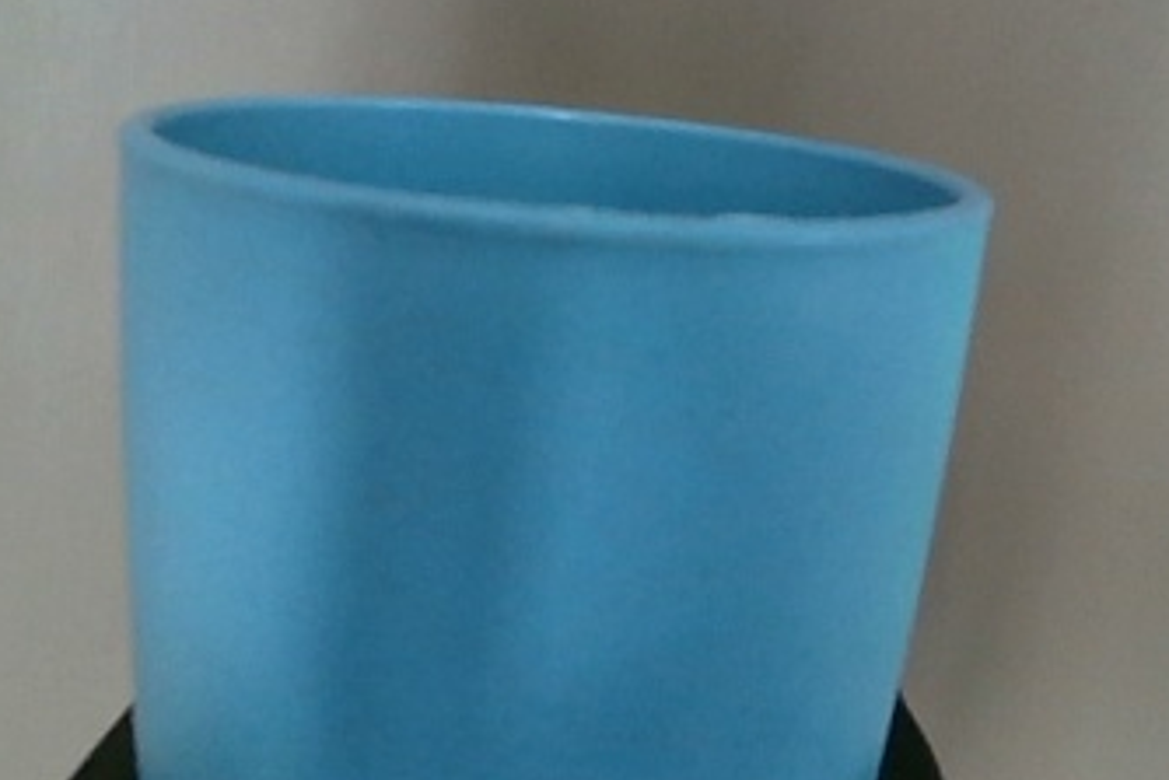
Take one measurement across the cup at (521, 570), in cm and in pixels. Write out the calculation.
Actual size ≈ 7.6 cm
Endpoints: (131, 570), (922, 570)
Apparent size = 922 - 131 = 791 px
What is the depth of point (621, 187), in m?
0.180
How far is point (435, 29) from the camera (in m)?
0.398
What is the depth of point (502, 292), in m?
0.103
